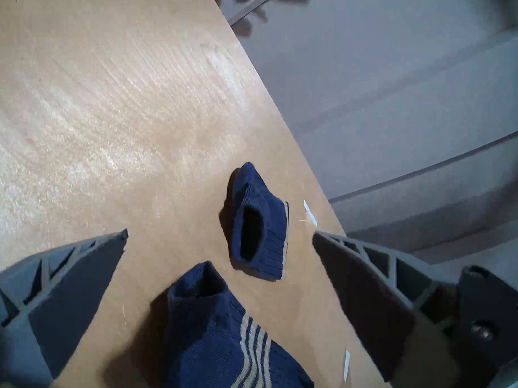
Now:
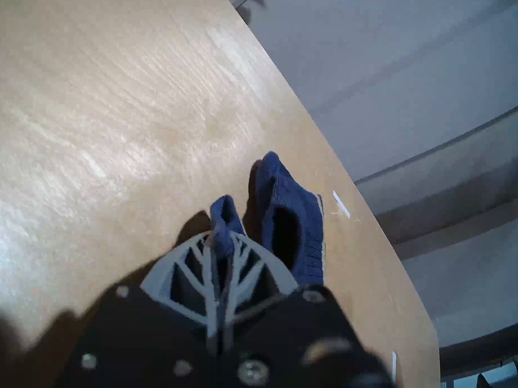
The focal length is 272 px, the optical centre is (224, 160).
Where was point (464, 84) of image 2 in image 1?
[448, 114]
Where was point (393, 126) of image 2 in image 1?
[376, 147]
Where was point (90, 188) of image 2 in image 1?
[106, 177]
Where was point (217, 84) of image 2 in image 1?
[210, 101]
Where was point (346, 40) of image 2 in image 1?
[339, 61]
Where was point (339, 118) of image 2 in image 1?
[326, 135]
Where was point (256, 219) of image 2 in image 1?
[230, 215]
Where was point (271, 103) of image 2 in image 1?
[255, 120]
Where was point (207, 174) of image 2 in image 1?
[194, 175]
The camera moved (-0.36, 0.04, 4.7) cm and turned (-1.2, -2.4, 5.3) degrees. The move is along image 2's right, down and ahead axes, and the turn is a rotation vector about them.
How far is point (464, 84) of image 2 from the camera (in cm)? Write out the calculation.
In image 1: (448, 114)
Lens distortion: too large to triangulate
Depth by eye: about 121.8 cm
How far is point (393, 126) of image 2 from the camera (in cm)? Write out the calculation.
In image 1: (376, 147)
Lens distortion: too large to triangulate
Depth by eye: about 146.9 cm
